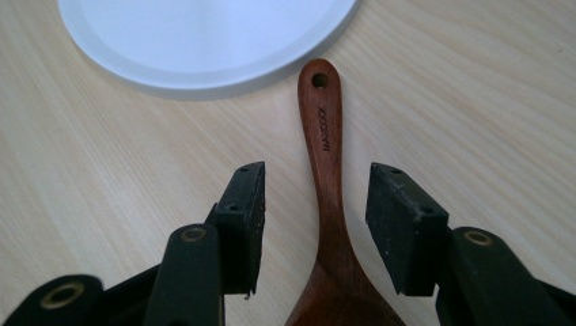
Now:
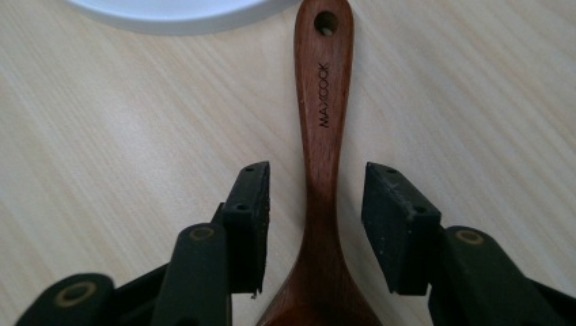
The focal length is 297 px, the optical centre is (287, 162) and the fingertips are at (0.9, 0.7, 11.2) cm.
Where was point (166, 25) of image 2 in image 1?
[203, 91]
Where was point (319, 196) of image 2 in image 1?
[327, 204]
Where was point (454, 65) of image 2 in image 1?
[418, 104]
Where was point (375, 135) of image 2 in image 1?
[368, 158]
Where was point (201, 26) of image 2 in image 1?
[228, 91]
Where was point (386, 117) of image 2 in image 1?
[374, 145]
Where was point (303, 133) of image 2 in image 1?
[311, 158]
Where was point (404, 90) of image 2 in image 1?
[385, 124]
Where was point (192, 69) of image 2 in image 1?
[221, 122]
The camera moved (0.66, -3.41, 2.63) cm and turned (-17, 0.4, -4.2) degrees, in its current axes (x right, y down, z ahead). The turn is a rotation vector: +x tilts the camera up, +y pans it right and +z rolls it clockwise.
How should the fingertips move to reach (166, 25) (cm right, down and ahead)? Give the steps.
Same point in image 1: (203, 91)
Lens distortion: small
With the camera's turn undone = (203, 91) rotated by (17, -0.4, 4.2) degrees = (199, -20)
Disparity in y = -20 − 25 = -45 px
Pixels from centre = -20 − 162 = -182 px
Depth = (focal length × move down − pixels from centre × move ahead) ÷ disparity = (297 × (-3.41) − (-182) × 2.63) ÷ (-45) = (-1012.77 − (-478.66)) ÷ (-45) = -534.11 ÷ (-45) = 11.9 cm
Right of the camera = (x − centre x) × depth ÷ focal length = (166 − 287) × 11.9 ÷ 297 = -4.8 cm
Down from the camera = (y − centre y) × depth ÷ focal length = (25 − 162) × 11.9 ÷ 297 = -5.5 cm
From the fingertips = (right, down, depth) − fingertips = (-4.8, -5.5, 11.9) − (0.9, 0.7, 11.2) = (-5.7, -6.2, 0.7) cm
Between the fingers? no
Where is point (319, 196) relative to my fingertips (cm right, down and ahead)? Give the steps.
Same point in image 1: (327, 204)
Lens distortion: small
With the camera's turn undone = (327, 204) rotated by (17, -0.4, 4.2) degrees = (325, 118)
Disparity in y = 118 − 196 = -78 px
Pixels from centre = 118 − 162 = -44 px
Depth = (focal length × move down − pixels from centre × move ahead) ÷ disparity = (297 × (-3.41) − (-44) × 2.63) ÷ (-78) = (-1012.77 − (-115.72)) ÷ (-78) = -897.05 ÷ (-78) = 11.5 cm
Right of the camera = (x − centre x) × depth ÷ focal length = (319 − 287) × 11.5 ÷ 297 = 1.2 cm
Down from the camera = (y − centre y) × depth ÷ focal length = (196 − 162) × 11.5 ÷ 297 = 1.3 cm
From the fingertips = (right, down, depth) − fingertips = (1.2, 1.3, 11.5) − (0.9, 0.7, 11.2) = (0.3, 0.6, 0.3) cm
Between the fingers? yes
